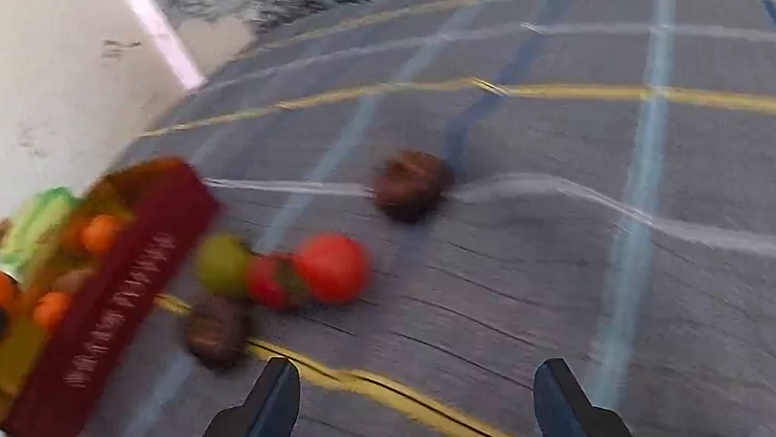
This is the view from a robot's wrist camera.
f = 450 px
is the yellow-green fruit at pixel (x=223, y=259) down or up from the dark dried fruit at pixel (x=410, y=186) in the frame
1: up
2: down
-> 2
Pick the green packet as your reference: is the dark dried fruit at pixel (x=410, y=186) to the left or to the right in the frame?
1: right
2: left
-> 1
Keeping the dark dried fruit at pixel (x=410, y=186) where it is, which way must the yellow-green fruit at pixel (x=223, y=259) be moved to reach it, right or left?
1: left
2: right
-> 2
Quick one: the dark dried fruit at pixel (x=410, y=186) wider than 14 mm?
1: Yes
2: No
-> 1
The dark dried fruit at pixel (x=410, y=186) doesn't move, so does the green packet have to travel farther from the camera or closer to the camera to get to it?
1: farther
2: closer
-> 2
